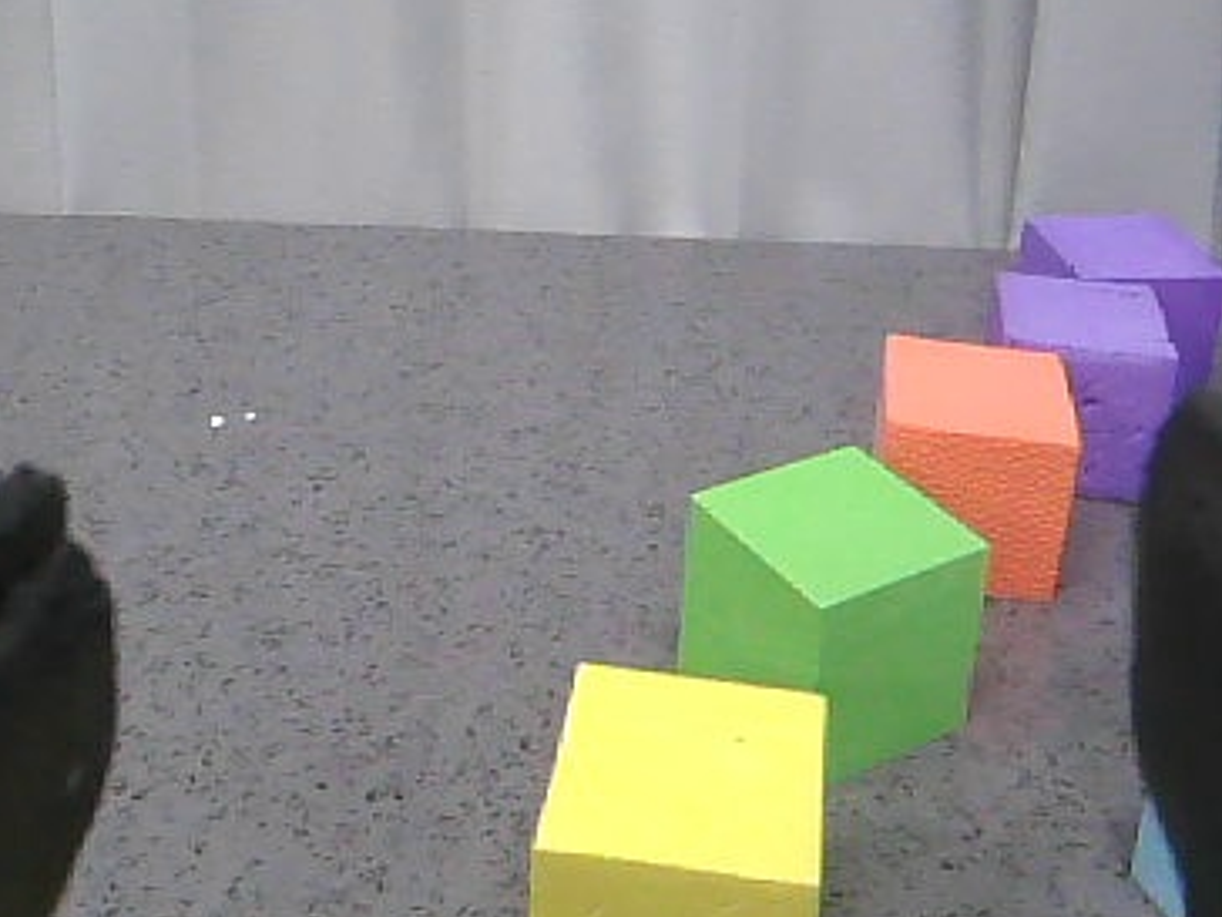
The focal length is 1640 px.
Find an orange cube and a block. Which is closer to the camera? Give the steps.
Orange cube: pixel (975, 428), depth ≈ 51.5 cm
Block: pixel (676, 848), depth ≈ 34.4 cm
Depths: 34.4 < 51.5
Answer: block
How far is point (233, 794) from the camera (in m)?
0.437
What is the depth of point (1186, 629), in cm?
9.9
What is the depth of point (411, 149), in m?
0.771
